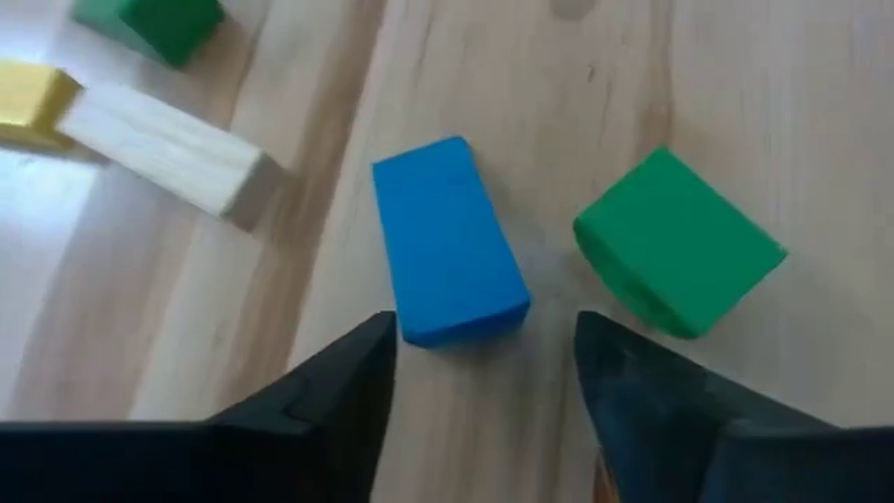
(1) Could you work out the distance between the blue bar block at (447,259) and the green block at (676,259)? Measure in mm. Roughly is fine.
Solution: Roughly 54 millimeters in a straight line.
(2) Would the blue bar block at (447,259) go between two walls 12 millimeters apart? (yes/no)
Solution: No
